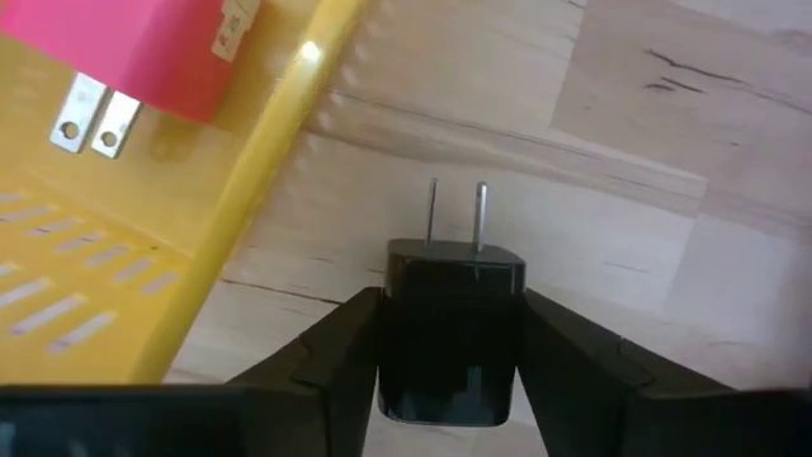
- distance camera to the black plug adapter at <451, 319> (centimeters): 9.3
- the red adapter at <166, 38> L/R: left
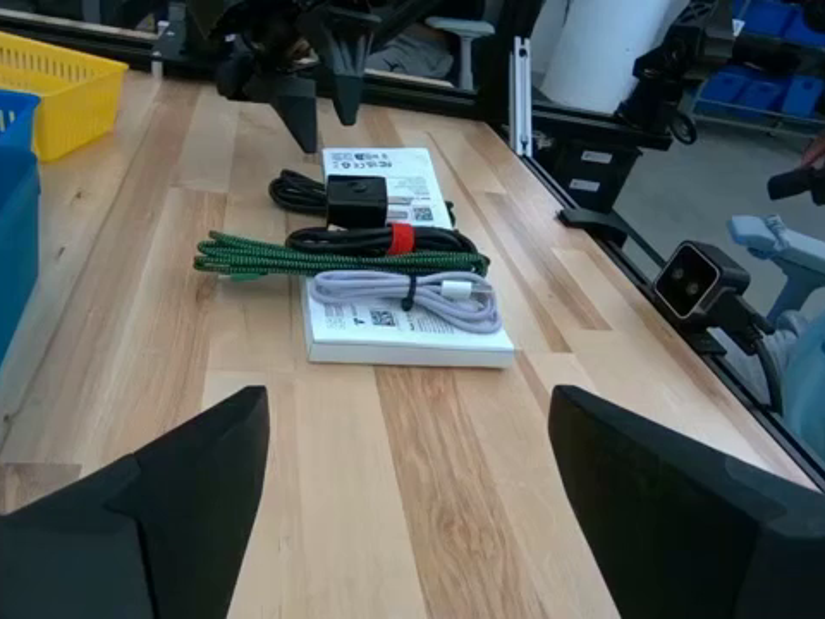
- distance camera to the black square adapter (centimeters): 39.0
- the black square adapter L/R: left
